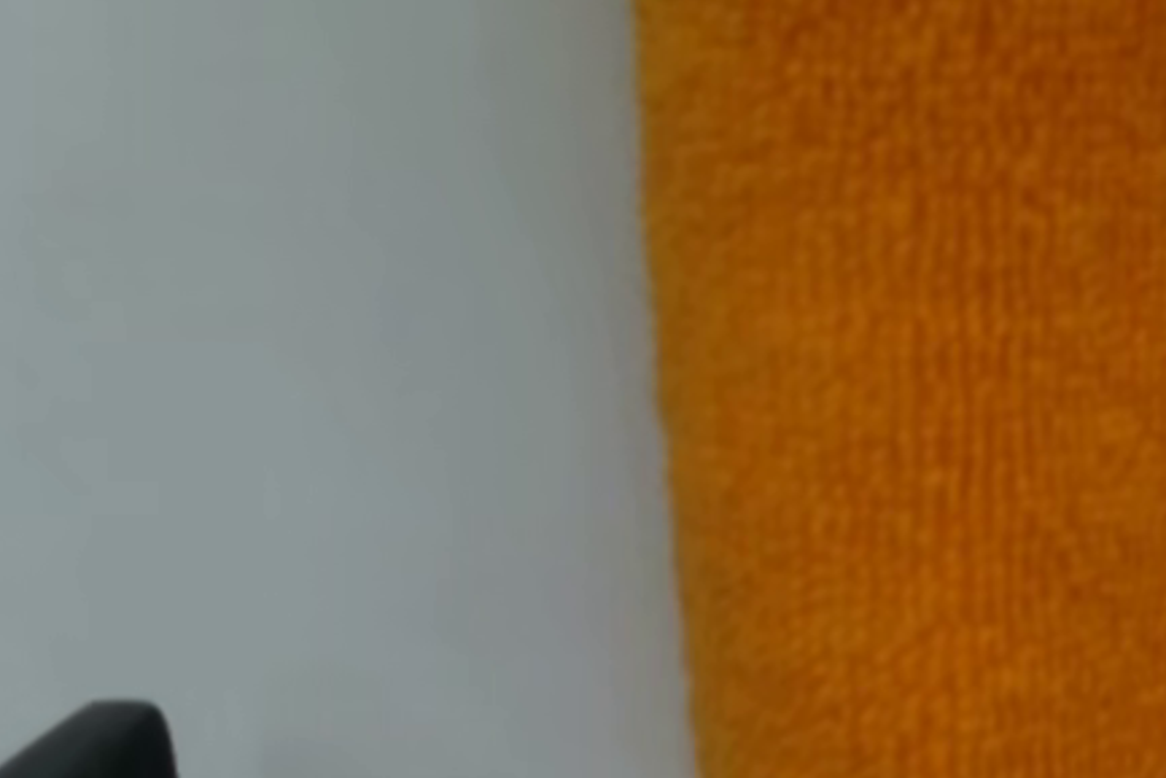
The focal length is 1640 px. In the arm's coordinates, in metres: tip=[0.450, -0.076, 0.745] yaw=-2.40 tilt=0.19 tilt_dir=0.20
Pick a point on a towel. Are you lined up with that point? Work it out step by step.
Towel: at (1143, 28)
Spot straight below the gripper: (820, 710)
Error right in the image: about 0.020 m
Error up in the image: about 0.050 m
Image right, in the arm's axes = (cos(yaw), sin(yaw)) = (cos(-2.40), sin(-2.40)) = (-0.737, -0.675)
Image up, in the arm's axes = (-sin(yaw), cos(yaw)) = (0.675, -0.737)
Move = error right * image right + error up * image up = 0.020 * (-0.737, -0.675) + 0.050 * (0.675, -0.737) = (0.019, -0.050) m
Target = tip + move = (0.450, -0.076) + (0.019, -0.050) = (0.469, -0.126) m
Length of the move = sqrt(0.019^2 + (-0.050)^2) = 0.053 m
Lined up (within 0.02 m)? 0.053 >= 0.02, so no
